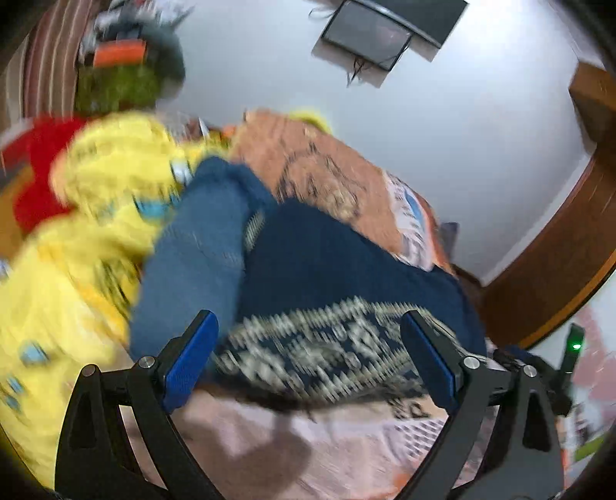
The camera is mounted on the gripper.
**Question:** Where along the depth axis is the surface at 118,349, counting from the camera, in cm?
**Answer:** 17.0 centimetres

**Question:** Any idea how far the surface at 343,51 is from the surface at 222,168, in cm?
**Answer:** 115.9 centimetres

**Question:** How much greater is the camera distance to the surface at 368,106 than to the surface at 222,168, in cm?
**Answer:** 82.6 centimetres

